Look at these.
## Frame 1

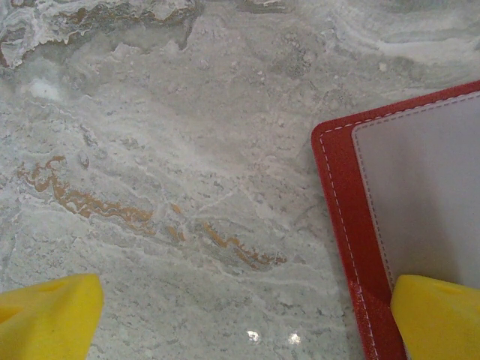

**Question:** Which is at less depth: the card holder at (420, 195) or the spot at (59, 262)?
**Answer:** The nearer one is the card holder at (420, 195).

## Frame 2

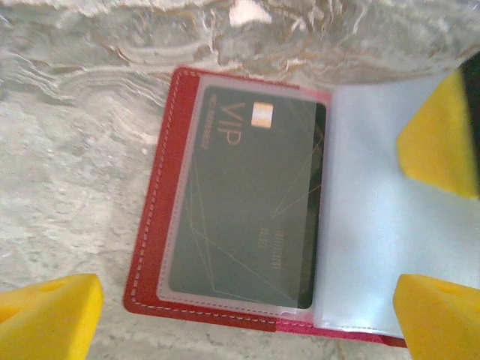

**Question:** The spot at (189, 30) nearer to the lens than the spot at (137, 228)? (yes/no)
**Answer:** no

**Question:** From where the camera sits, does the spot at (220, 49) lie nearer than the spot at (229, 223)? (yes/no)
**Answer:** no

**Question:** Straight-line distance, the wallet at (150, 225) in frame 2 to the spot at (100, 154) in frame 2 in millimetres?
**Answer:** They're about 40 mm apart.

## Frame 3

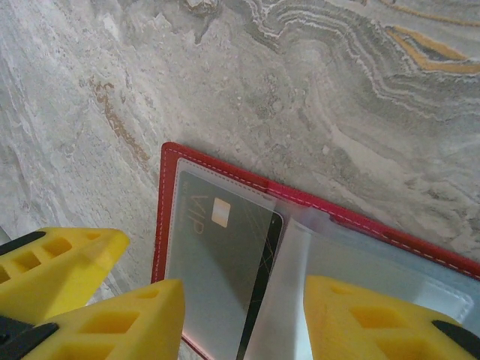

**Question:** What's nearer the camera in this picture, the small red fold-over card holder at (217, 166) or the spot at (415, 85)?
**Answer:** The spot at (415, 85) is nearer the lens.

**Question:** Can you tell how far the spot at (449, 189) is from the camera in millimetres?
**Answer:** 80 mm, roughly.

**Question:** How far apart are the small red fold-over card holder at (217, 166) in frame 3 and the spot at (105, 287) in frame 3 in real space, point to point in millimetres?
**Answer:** That's roughly 159 mm.

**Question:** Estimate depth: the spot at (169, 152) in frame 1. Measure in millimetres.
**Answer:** That's 115 mm.

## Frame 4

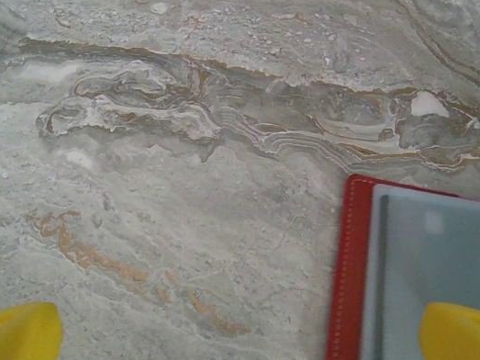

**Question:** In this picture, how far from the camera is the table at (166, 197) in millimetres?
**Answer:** The camera is 188 mm from the table at (166, 197).

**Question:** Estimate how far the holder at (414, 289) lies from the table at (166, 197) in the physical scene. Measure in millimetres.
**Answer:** Approximately 131 mm.

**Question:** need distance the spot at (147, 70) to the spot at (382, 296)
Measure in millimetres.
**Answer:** I'd say 181 mm.

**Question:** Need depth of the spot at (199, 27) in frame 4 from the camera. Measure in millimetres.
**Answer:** It's about 233 mm away.

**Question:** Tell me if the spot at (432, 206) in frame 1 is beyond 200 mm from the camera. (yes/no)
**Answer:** no

